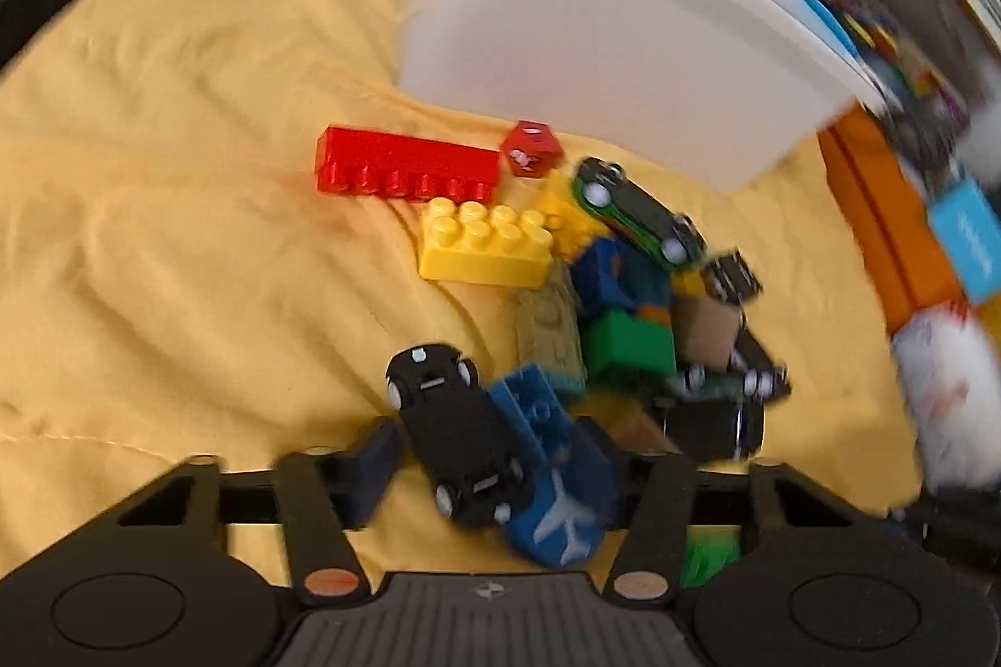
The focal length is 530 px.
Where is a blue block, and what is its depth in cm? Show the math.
Location: (521, 395)
Edge pixels: (510, 374), (563, 456)
Size in the image = √((563 − 510)² + (456 − 374)²) = 98 px
Physical size ≈ 3.2 cm
Depth = focal length × physical size / size in the image = 530 × 3.2 / 98 = 17.3 cm
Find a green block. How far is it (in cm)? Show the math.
Location: (627, 351)
Edge pixels: (623, 311), (632, 386)
Size in the image = √((632 − 623)² + (386 − 311)²) = 76 px
Physical size ≈ 2.8 cm
Depth = focal length × physical size / size in the image = 530 × 2.8 / 76 = 19.5 cm
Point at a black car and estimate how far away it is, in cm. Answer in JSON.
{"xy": [463, 440], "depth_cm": 15.5}
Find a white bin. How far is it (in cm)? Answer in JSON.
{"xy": [576, 0], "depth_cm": 18.2}
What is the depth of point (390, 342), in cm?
17.3
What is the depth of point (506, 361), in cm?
19.1
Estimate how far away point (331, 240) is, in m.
0.180
